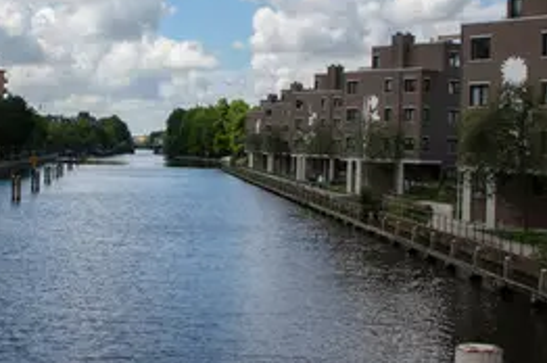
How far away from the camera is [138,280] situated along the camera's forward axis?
4324cm

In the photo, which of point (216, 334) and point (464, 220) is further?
point (464, 220)

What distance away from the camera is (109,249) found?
2178 inches

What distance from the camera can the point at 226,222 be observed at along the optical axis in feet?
252

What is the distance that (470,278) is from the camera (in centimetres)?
4682

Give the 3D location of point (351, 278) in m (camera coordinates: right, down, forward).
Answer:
(3.37, 4.25, 46.79)

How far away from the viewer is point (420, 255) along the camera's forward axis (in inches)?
2196

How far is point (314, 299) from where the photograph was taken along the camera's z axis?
40.0m

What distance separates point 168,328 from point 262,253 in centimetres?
2372

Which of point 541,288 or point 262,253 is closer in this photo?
point 541,288

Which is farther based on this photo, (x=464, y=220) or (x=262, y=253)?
(x=464, y=220)

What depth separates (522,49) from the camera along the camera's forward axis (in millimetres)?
64295

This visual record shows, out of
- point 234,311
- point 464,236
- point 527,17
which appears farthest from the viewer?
point 527,17

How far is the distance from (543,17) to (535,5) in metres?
2.62

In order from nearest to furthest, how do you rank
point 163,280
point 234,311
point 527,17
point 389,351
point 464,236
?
point 389,351 → point 234,311 → point 163,280 → point 464,236 → point 527,17

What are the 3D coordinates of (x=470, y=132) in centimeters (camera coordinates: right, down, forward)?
(1009, -257, 5554)

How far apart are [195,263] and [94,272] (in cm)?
627

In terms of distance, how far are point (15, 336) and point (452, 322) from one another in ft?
48.1

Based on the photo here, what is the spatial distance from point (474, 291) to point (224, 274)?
10.6 metres

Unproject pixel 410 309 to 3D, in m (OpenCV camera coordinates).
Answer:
(4.82, 4.58, 38.48)

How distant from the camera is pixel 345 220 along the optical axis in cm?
7804

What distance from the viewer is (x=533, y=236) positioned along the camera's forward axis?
5431cm

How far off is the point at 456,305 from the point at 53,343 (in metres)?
16.7
